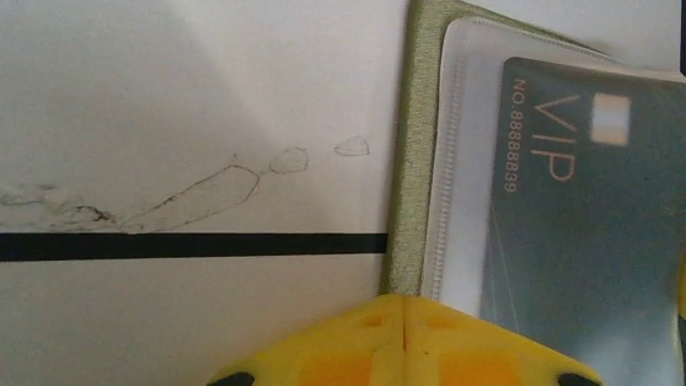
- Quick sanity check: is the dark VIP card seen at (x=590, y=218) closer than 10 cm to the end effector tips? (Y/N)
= Y.
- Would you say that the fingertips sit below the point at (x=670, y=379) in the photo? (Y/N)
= N.
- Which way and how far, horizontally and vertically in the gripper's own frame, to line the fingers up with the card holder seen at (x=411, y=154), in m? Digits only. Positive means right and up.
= 0.002, 0.027
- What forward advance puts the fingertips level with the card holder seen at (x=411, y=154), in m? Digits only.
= 0.018
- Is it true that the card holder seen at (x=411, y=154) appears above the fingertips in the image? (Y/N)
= Y.
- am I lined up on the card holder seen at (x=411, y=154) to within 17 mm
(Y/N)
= N.
